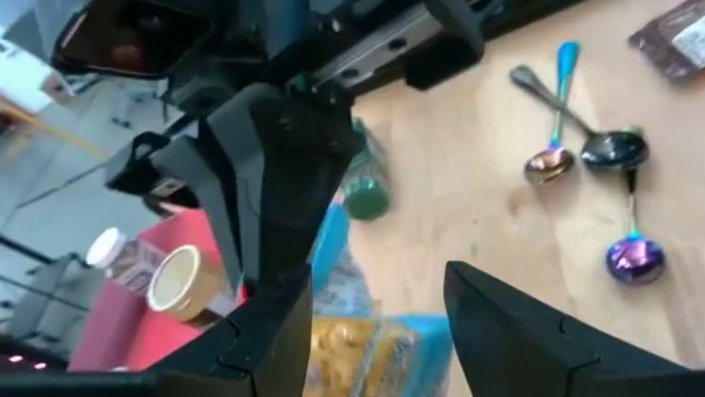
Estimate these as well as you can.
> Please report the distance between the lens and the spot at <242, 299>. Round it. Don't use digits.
fifteen centimetres
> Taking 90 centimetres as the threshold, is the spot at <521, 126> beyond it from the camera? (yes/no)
no
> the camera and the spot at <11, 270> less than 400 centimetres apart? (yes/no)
yes
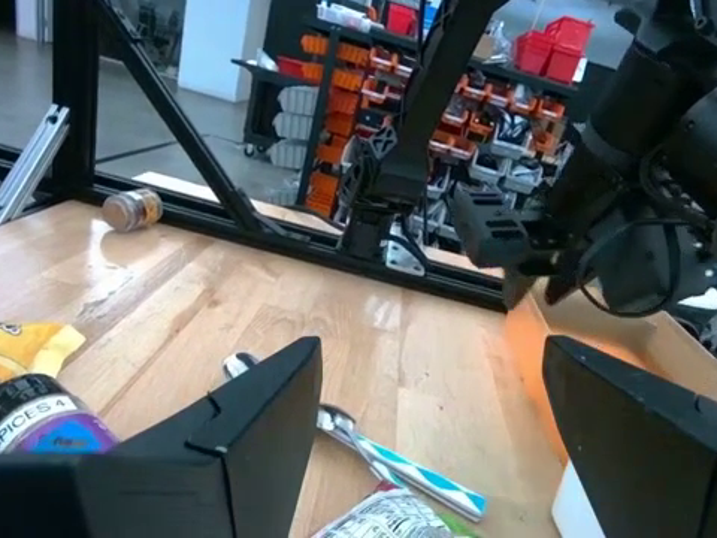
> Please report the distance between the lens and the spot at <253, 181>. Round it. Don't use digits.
three hundred twenty-nine centimetres
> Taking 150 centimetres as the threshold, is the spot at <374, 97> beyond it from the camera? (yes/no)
yes
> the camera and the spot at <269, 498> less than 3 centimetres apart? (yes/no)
no
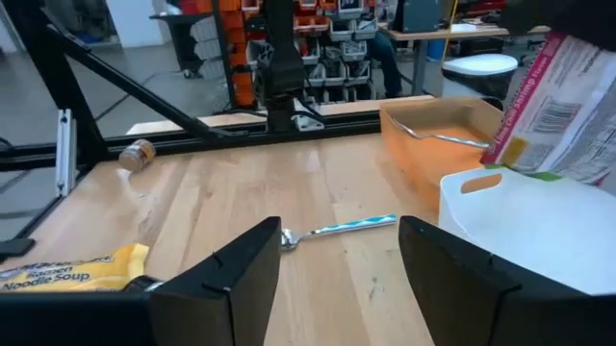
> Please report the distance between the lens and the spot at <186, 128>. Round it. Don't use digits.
fifty-eight centimetres
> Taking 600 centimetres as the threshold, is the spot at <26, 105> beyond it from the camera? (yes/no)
no
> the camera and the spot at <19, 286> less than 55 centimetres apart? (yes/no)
yes
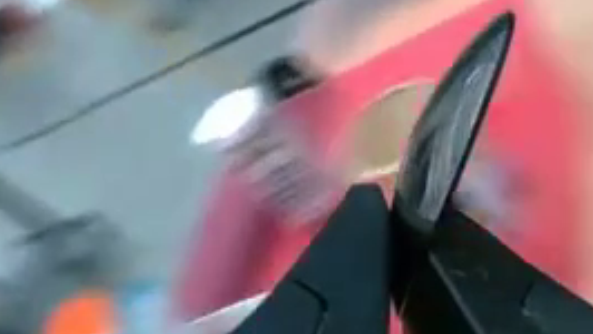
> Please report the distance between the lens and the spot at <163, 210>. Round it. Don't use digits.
two hundred eighty-three centimetres
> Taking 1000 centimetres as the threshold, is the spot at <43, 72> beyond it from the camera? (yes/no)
no
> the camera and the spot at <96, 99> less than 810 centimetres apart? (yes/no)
yes
